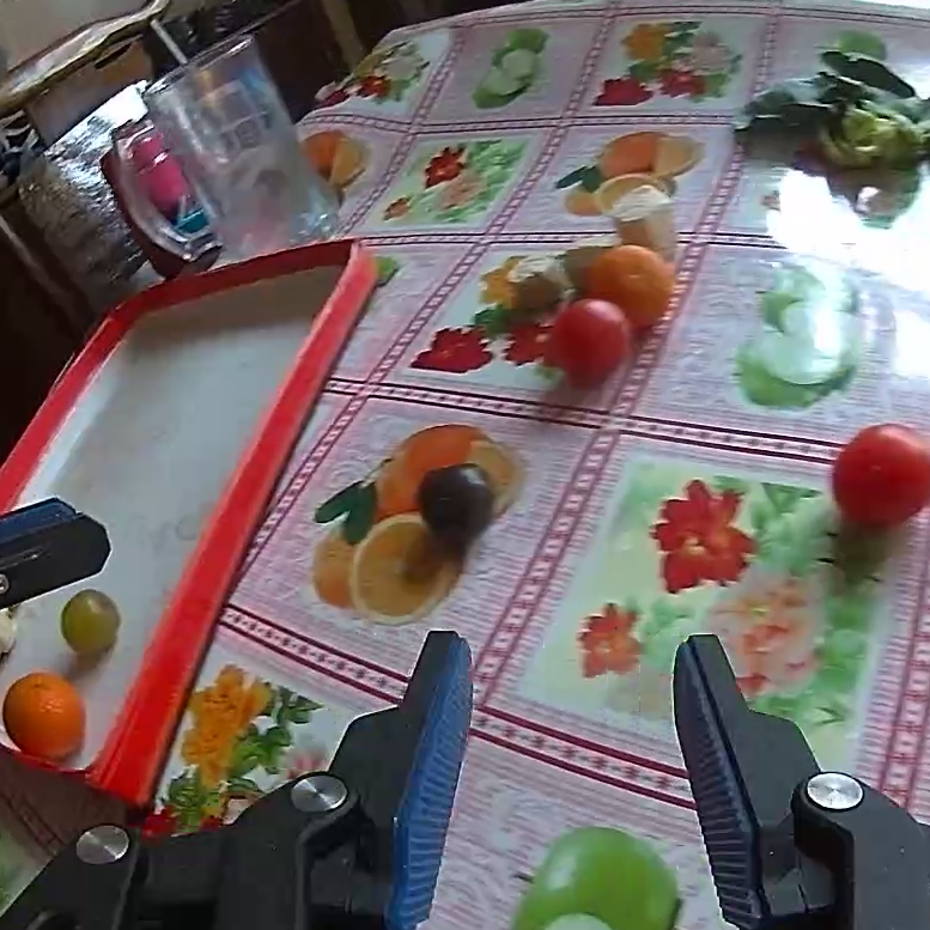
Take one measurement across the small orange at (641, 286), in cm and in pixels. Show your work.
Actual size ≈ 3.5 cm
Edges: (597, 257), (668, 304)
Size in the image = sqrt((668 - 597)^2 + (304 - 257)^2) = 85 px
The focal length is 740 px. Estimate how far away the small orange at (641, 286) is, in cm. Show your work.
Distance from the camera = focal length * actual size / size in the image = 740 * 3.5 / 85 = 30.5 cm
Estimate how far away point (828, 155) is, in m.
0.350
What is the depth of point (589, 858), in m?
0.174
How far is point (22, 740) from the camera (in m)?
0.209
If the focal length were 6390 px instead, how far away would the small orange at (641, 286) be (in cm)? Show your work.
Distance from the camera = focal length * actual size / size in the image = 6390 * 3.5 / 85 = 263.1 cm
